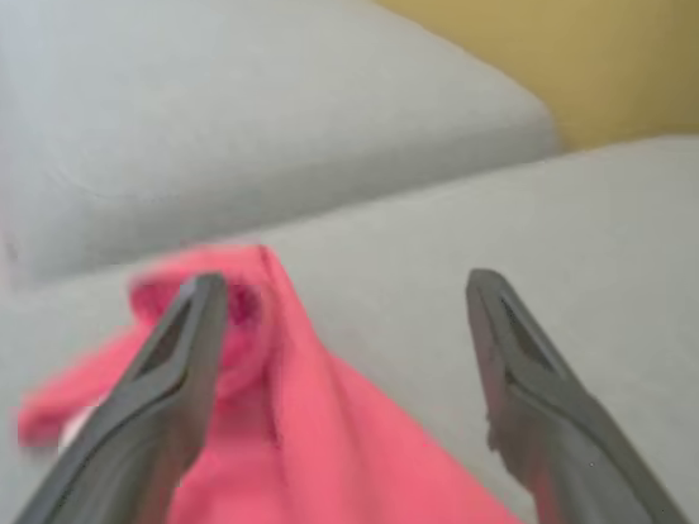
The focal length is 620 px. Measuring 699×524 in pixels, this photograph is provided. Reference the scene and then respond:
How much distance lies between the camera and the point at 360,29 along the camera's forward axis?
76.0 cm

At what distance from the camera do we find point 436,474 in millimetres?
220

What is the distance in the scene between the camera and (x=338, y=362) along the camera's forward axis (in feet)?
0.893

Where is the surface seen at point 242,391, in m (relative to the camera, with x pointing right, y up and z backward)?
(-0.043, -0.052, -0.247)

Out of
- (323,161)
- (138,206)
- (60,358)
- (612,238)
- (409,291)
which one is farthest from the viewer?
(323,161)

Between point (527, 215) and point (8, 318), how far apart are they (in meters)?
0.318

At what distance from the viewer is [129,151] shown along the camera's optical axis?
1.663 ft

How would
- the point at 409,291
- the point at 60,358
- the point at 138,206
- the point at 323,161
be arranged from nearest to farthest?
1. the point at 60,358
2. the point at 409,291
3. the point at 138,206
4. the point at 323,161

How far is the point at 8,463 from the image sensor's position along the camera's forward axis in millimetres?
233

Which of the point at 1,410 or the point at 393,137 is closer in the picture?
the point at 1,410

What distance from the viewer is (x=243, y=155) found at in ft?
1.727

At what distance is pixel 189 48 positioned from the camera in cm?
65.1

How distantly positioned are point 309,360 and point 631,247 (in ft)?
0.806

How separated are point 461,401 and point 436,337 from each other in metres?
0.042

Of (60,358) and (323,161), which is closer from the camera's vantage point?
(60,358)

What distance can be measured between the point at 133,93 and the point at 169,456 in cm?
55.6

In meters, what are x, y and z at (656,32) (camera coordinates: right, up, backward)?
(0.329, 0.246, -0.651)

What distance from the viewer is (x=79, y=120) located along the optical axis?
1.786ft

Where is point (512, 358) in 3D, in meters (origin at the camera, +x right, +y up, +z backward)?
(0.023, -0.014, -0.088)

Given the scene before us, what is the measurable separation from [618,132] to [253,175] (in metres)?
0.451

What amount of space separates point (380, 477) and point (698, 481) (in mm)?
136

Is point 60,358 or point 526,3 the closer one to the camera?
point 60,358

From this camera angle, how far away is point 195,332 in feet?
0.293
